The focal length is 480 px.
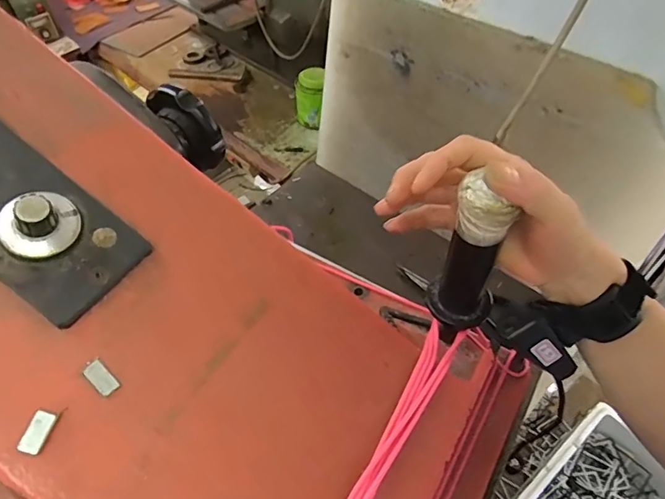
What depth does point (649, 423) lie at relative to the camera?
368 millimetres

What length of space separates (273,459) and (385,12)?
68.1 cm

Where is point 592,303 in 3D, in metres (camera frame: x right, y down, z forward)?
(0.179, 0.037, 0.334)

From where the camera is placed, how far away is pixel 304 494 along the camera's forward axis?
27.4 cm

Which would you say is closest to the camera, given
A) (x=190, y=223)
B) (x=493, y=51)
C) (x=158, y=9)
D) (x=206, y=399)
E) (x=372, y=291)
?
(x=206, y=399)

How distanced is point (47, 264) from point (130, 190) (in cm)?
6.9

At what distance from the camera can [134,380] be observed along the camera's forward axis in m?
0.27

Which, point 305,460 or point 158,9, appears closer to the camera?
point 305,460

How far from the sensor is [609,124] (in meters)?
0.62

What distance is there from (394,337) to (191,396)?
0.14m

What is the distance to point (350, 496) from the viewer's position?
28.0 cm

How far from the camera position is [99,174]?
1.024 feet

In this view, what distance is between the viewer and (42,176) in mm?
294

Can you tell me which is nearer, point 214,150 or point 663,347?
point 663,347

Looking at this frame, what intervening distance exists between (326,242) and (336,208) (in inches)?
2.45

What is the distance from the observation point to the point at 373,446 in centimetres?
29.7

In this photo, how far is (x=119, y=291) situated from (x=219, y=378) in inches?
3.13

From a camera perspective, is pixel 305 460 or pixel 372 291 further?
pixel 372 291

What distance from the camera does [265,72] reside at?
135.5 centimetres

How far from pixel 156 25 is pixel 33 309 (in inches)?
59.71

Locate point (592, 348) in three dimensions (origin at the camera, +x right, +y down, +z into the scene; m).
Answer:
(0.193, 0.074, 0.362)

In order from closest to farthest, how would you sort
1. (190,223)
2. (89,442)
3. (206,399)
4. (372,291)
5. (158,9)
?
(89,442)
(206,399)
(190,223)
(372,291)
(158,9)

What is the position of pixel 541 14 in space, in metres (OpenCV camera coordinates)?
(0.259, -0.291, 0.600)
